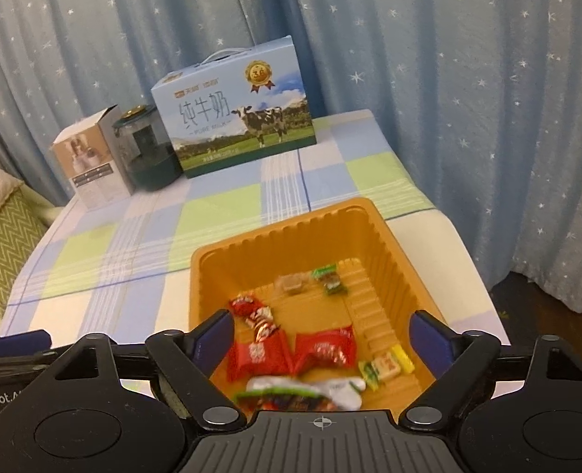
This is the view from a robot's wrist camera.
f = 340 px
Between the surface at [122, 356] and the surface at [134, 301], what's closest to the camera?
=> The surface at [122, 356]
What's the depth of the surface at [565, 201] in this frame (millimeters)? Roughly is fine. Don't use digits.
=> Eight hundred two millimetres
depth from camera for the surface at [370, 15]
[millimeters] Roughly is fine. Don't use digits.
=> Six hundred twenty-nine millimetres
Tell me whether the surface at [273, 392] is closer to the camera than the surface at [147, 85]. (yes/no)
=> Yes
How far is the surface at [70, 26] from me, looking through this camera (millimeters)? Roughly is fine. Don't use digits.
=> Seven hundred seventy millimetres
